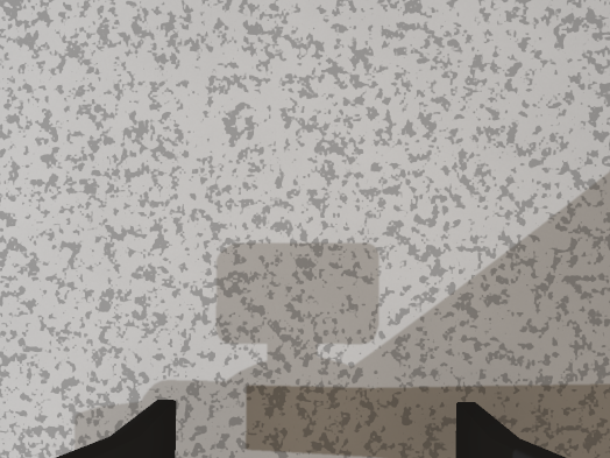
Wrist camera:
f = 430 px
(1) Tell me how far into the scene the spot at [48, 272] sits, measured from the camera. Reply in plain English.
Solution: The spot at [48, 272] sits about 15.9 centimeters away.
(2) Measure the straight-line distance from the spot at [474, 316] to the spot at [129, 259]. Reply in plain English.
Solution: Close to 12.1 centimeters.
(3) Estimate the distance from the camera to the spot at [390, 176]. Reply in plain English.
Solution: It's about 14.9 centimeters away.
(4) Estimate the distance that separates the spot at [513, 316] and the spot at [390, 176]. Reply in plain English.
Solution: Approximately 6.3 centimeters.
